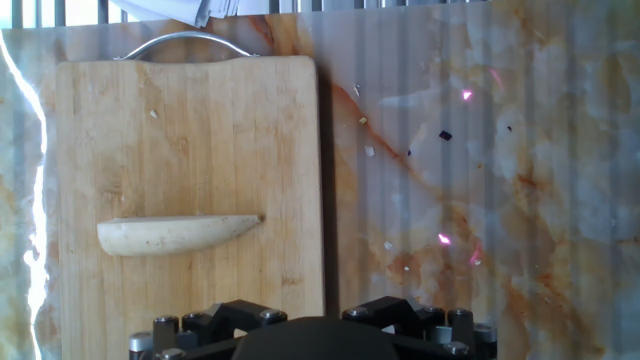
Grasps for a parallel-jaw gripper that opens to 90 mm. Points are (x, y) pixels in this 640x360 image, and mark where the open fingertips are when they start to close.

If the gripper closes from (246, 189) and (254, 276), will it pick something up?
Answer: No

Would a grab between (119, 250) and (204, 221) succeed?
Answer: No

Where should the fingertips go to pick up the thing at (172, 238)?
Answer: [[182, 205], [184, 264]]

